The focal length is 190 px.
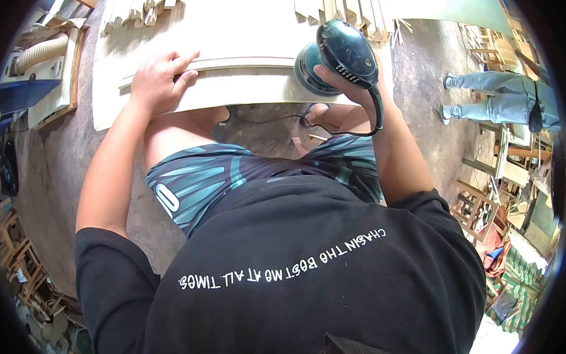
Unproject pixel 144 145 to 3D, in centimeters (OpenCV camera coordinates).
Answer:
(-29.1, -6.9, 32.1)

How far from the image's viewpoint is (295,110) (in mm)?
908

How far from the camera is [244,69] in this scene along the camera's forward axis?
32.5cm

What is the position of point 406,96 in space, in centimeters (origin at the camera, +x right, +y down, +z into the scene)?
(84.4, -54.2, 101.2)

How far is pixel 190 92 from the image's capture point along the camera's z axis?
316 mm

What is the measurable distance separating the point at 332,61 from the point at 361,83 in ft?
0.162

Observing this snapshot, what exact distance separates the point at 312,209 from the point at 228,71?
29.7 centimetres

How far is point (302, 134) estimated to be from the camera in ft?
3.108

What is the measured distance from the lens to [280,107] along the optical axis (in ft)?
2.845

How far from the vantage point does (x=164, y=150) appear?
33.6cm

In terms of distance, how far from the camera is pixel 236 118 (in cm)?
86.9

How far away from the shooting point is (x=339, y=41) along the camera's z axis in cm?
19.4

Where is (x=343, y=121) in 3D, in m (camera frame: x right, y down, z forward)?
(0.186, -0.170, 0.548)

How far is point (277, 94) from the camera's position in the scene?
35.7 cm
